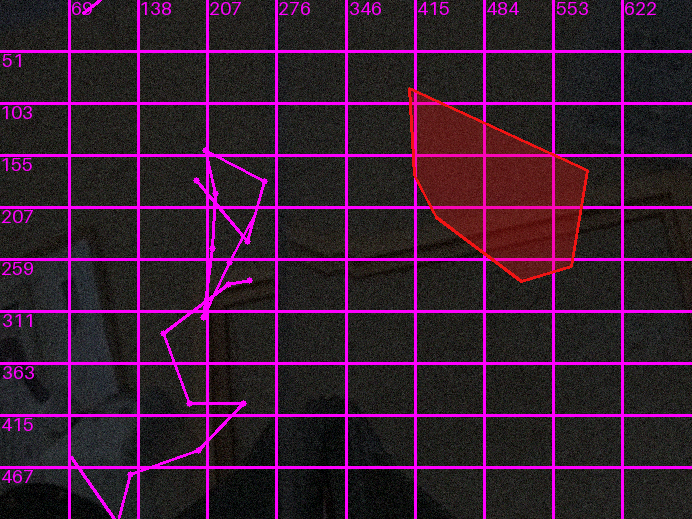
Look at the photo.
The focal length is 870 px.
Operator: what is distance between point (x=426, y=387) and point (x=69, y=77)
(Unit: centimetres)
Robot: About 41.3 cm apart.
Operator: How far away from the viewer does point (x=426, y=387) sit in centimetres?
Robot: Close to 54.7 cm.
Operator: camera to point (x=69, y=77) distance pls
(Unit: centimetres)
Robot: Roughly 73.4 cm from the viewpoint.
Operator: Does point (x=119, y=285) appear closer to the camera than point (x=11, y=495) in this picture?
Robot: no
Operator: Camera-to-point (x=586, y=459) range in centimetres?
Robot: The depth is 50.4 cm.
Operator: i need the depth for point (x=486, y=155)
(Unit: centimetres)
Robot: Roughly 59.1 cm.
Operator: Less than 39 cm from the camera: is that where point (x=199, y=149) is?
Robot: no
